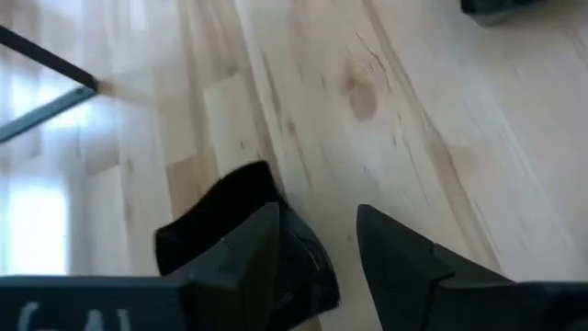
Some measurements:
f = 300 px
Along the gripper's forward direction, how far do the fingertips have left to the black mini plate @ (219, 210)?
0.074 m

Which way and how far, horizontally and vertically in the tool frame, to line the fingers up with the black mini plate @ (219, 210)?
Left 0.060 m, down 0.035 m

